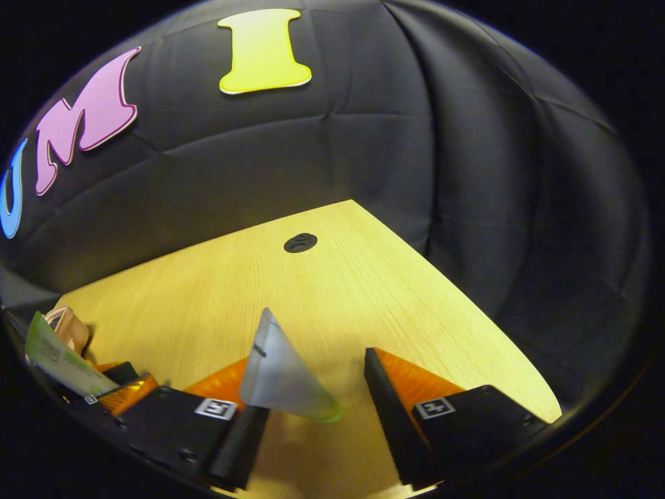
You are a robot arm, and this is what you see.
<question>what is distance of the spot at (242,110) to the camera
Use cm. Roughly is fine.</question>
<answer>Approximately 29 cm.</answer>
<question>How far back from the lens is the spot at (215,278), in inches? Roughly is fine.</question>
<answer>The depth is 12 in.</answer>
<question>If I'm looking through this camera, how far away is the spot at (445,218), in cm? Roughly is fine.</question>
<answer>About 53 cm.</answer>
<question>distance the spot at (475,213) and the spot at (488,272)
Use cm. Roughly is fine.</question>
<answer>Straight line: 18 cm.</answer>
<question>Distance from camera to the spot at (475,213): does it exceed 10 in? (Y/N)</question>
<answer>Y</answer>
